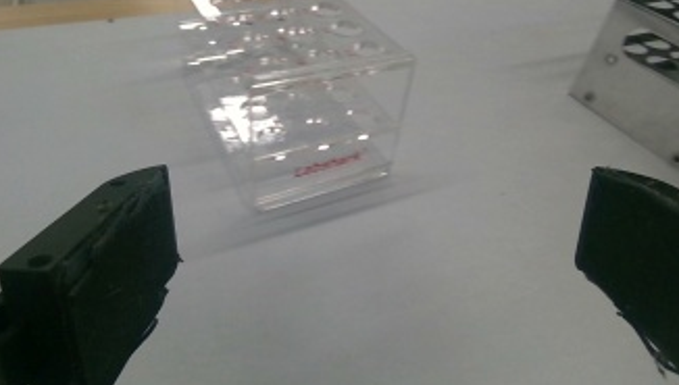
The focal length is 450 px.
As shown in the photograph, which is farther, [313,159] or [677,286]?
[313,159]

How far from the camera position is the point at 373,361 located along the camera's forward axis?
17.4 cm

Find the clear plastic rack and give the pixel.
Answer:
(294, 75)

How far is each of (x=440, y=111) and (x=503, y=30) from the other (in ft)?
0.54

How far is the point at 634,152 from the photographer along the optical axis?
29.0 cm

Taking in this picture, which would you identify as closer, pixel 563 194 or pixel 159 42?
pixel 563 194

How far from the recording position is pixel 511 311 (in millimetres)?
197

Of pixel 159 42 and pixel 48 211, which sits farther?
pixel 159 42

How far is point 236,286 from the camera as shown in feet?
0.63

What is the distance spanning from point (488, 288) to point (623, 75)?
192 millimetres

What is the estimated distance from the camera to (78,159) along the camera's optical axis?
0.776 feet

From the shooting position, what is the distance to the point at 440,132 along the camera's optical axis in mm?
285

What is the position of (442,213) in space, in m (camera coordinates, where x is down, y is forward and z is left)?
(0.011, 0.234, -0.053)

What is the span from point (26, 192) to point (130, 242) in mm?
185

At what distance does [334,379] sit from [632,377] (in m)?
0.12

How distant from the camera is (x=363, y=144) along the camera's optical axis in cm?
22.8

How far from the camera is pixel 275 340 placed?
0.18 meters

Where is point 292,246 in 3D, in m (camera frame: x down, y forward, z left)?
(0.025, 0.209, 0.022)
